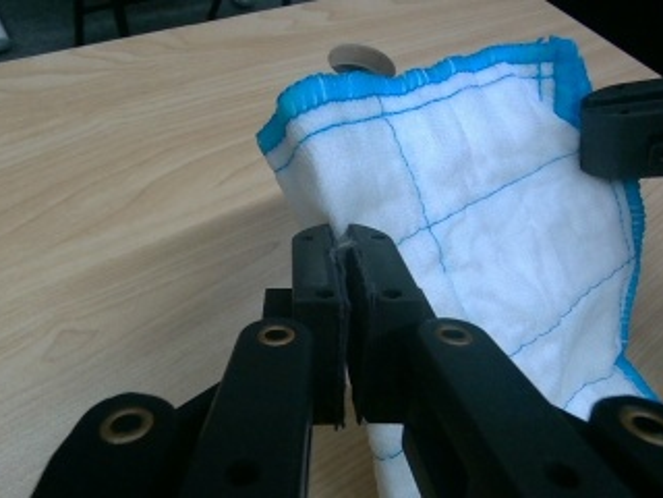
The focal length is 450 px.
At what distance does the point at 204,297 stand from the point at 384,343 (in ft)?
0.453

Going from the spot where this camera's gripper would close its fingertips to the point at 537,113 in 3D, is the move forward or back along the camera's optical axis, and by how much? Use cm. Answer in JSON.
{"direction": "forward", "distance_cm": 3.6}

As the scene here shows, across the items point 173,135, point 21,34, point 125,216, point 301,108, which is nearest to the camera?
point 301,108

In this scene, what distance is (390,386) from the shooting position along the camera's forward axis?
0.258 feet

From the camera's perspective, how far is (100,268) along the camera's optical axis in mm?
194

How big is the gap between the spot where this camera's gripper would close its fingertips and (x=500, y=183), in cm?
5.8

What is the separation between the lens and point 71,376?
0.547 feet

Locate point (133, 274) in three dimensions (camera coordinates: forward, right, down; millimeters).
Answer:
(196, -89, 12)

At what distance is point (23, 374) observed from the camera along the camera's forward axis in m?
0.163

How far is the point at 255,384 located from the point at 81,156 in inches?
8.58

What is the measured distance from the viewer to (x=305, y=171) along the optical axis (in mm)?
102

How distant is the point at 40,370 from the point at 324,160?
14.5 cm

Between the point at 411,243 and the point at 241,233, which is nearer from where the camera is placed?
the point at 411,243

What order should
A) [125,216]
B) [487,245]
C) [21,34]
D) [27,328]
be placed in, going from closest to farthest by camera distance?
[487,245] < [27,328] < [125,216] < [21,34]

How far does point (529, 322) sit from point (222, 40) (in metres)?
0.279

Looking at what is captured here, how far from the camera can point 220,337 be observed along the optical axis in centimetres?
18.9

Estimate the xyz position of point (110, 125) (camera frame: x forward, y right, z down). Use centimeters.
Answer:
(24.4, -12.5, -7.0)

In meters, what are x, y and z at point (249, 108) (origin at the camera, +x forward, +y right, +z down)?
(0.276, -0.051, -0.087)

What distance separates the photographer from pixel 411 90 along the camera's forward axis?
0.122 metres

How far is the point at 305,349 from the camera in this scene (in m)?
0.068

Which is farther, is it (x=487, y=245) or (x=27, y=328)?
(x=27, y=328)

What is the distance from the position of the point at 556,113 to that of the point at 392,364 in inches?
4.70

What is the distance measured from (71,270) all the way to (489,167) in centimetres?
17.4

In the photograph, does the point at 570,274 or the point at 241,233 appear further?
the point at 241,233

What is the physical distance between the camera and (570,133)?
0.517 feet

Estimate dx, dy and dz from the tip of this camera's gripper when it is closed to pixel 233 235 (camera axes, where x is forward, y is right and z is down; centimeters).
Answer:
(10.6, -5.0, -1.4)

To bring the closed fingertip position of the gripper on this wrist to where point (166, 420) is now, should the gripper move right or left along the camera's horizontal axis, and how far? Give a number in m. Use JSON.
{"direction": "left", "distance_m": 0.022}
